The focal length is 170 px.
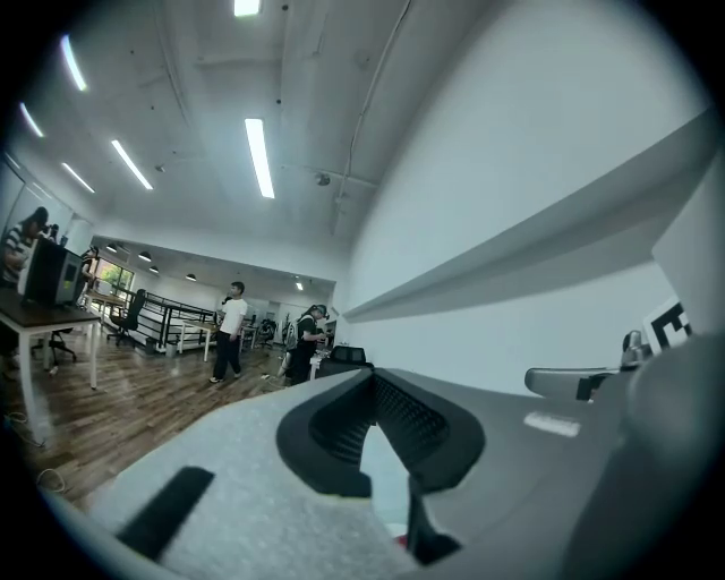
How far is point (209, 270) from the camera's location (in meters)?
4.585

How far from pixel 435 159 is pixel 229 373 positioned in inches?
165.49

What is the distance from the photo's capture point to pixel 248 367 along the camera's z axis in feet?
10.433

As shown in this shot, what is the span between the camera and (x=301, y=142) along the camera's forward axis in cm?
165.3

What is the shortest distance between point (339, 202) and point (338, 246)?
1251mm

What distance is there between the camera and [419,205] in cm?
93.8

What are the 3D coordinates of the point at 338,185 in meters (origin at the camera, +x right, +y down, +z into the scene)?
(-0.401, -1.528, 2.290)

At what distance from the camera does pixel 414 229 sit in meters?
0.967

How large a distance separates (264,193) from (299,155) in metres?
0.742

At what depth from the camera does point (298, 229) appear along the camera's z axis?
339.6 centimetres

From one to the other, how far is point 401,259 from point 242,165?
9.782ft

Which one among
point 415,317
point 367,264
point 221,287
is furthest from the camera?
point 221,287

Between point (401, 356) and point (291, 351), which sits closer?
point (401, 356)

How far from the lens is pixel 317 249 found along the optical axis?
3.426m

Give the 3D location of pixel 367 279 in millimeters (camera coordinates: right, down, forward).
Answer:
(24, -96, 1778)

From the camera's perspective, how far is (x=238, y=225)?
3026 millimetres

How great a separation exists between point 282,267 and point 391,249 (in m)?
2.619

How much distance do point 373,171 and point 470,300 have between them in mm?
2043

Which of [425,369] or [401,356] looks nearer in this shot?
[425,369]

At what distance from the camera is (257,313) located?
5.000 meters

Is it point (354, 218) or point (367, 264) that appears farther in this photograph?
point (354, 218)

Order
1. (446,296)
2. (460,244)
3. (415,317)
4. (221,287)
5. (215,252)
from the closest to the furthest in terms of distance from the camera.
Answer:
(460,244), (446,296), (415,317), (215,252), (221,287)

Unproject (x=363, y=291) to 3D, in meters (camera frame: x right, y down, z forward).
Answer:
(-0.024, 0.037, 1.886)
